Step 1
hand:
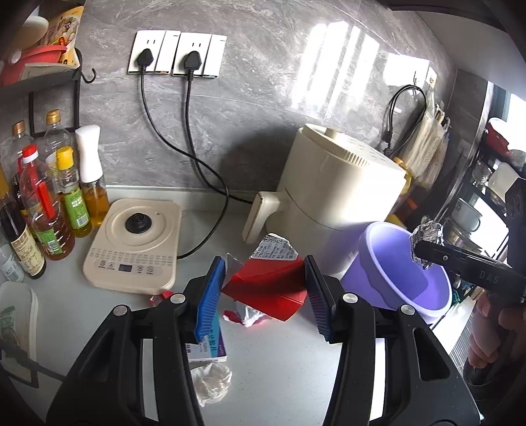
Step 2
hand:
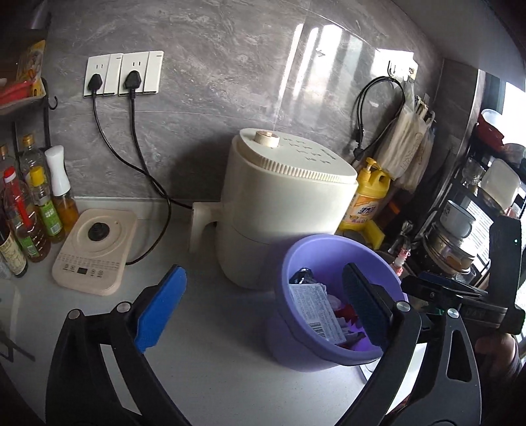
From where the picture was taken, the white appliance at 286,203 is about 26.0 centimeters away.
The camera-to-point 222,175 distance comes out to 46.8 centimeters.
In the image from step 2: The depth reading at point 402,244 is 51.0 centimeters.
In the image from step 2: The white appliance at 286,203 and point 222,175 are 25.2 centimeters apart.
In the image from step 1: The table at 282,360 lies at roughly 23.8 centimeters from the camera.
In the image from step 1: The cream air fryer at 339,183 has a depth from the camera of 27.2 centimeters.
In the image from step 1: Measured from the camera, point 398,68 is 36.9 centimeters away.
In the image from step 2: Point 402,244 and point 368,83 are 47.7 centimeters apart.
